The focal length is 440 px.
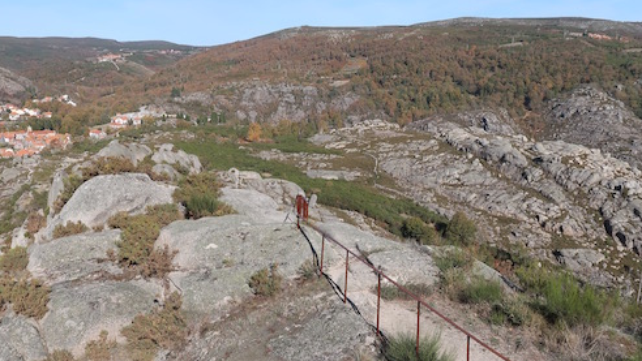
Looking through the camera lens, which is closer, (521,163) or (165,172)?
(165,172)

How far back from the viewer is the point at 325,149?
234 ft

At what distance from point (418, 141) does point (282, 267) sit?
202 ft

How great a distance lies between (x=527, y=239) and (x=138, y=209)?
35274mm

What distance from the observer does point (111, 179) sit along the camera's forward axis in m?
16.0

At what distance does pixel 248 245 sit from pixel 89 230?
5.97 meters

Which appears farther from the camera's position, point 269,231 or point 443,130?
point 443,130

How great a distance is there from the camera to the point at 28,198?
39279 millimetres

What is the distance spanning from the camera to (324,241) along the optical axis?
12032 mm

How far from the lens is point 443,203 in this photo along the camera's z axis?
4841cm

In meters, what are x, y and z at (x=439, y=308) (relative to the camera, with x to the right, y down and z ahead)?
(2.65, 2.93, 10.25)

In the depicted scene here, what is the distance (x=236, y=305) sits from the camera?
10143mm

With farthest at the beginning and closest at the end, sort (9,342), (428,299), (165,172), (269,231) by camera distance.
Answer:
1. (165,172)
2. (269,231)
3. (428,299)
4. (9,342)

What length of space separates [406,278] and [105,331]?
7380mm

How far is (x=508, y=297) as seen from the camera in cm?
1063

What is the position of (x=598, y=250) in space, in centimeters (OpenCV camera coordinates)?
(2304, 602, 3942)

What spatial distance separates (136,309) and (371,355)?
5.53 metres

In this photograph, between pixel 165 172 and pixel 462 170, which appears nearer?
pixel 165 172

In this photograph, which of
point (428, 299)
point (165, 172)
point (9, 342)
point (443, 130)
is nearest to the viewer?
point (9, 342)

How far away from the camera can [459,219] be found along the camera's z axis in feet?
121

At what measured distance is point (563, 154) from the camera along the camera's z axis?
183 ft

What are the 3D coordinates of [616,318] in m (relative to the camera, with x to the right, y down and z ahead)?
(6.46, 3.07, 10.32)

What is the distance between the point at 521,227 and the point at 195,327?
129 feet
